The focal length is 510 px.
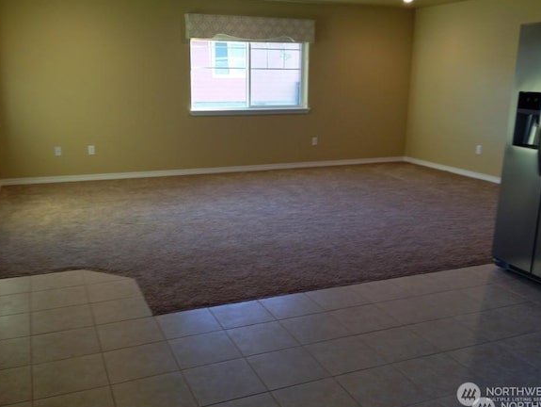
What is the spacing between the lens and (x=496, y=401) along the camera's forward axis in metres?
2.19

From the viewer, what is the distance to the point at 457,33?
6.92m

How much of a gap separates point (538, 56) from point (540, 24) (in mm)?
194

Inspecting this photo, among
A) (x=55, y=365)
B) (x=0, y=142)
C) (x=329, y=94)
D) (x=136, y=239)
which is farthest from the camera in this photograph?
(x=329, y=94)

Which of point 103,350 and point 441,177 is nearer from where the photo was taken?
point 103,350

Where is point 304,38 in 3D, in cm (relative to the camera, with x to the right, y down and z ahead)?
(46, -226, 693)

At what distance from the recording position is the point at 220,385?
7.38 ft

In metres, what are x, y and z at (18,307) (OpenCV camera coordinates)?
(-1.45, 0.60, 2.95)

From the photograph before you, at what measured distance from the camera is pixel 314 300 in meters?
3.11

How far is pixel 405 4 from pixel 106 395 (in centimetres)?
653

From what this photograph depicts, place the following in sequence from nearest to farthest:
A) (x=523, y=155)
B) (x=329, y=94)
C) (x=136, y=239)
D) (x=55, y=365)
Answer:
(x=55, y=365)
(x=523, y=155)
(x=136, y=239)
(x=329, y=94)

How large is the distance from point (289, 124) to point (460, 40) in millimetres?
2588

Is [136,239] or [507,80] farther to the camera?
[507,80]

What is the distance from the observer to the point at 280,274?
349cm

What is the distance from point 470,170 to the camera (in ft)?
23.0

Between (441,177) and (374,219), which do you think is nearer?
(374,219)

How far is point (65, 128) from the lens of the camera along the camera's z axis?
20.3 ft

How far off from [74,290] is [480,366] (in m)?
2.35

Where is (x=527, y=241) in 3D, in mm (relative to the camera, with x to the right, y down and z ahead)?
(1712, 254, 3396)

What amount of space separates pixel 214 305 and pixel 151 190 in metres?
3.17

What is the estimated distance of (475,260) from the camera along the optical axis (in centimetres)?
382

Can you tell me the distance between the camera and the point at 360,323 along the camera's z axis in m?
2.83

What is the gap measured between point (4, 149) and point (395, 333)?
5.16 meters
